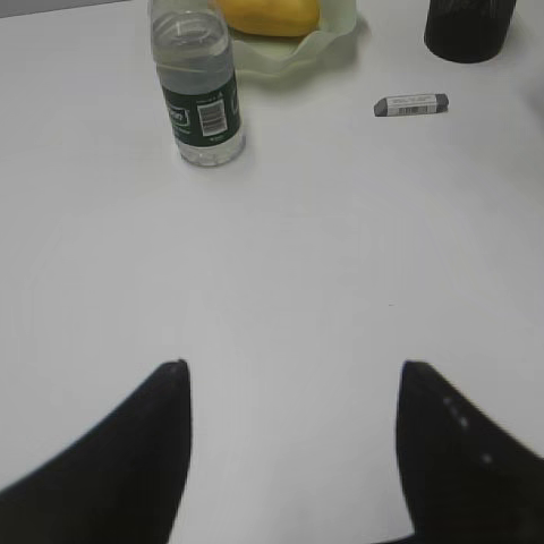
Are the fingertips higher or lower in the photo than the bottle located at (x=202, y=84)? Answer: The fingertips are lower in the photo.
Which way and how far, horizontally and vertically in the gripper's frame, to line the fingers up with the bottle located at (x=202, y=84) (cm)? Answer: Shift 6.3 centimeters left and 4.3 centimeters up.
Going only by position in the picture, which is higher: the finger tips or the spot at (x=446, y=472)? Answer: The finger tips are higher in the picture.
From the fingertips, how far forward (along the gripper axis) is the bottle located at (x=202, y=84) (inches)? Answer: I'd say 13.2 inches.
